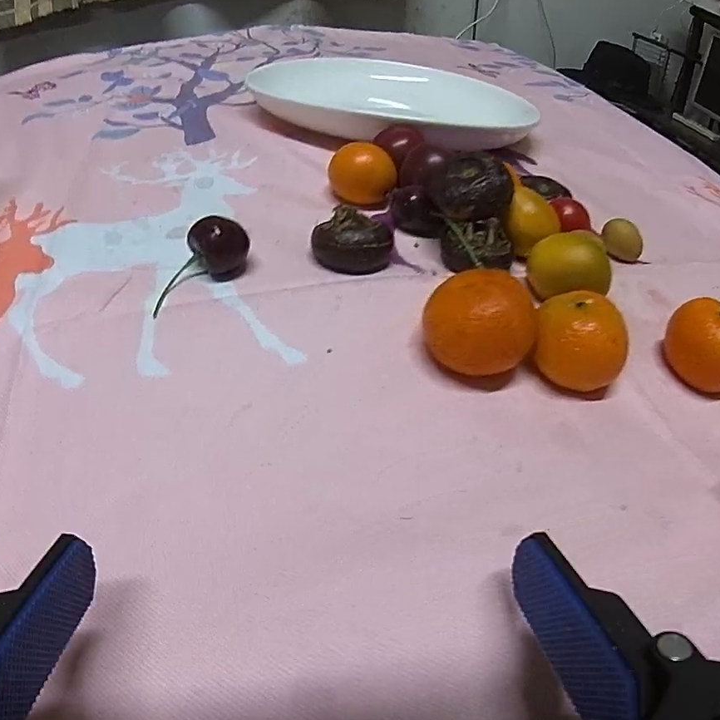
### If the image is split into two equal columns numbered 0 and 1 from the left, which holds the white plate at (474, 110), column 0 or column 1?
Column 1

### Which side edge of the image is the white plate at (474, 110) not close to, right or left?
Left

